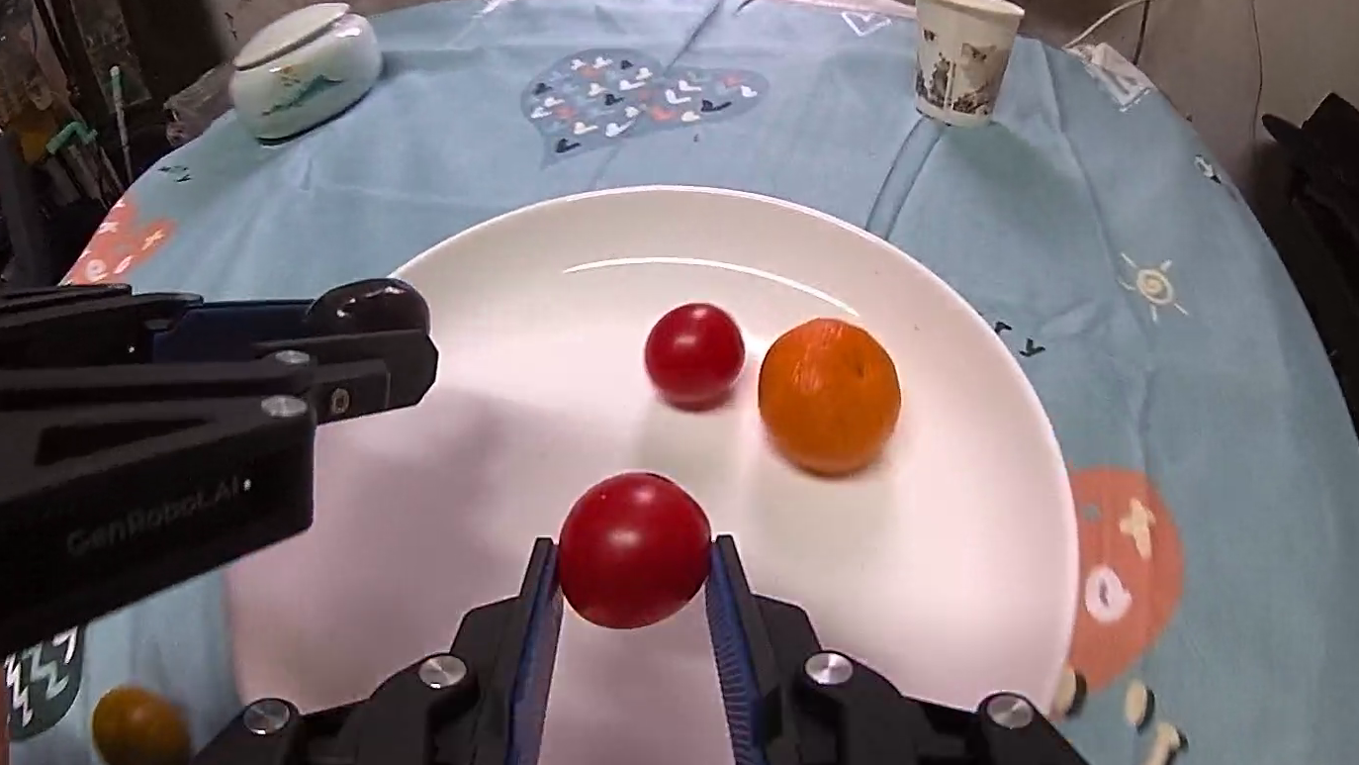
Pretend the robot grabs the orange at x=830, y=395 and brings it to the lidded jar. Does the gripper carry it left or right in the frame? left
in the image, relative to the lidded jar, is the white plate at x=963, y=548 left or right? right
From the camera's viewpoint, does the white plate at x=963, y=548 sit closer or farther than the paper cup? closer
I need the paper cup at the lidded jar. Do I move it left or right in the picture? left
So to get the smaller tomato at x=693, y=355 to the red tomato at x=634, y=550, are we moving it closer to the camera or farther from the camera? closer
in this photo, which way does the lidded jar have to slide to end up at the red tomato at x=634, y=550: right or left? right
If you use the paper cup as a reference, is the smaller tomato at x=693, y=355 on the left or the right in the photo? left
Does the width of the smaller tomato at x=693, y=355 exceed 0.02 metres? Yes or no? Yes
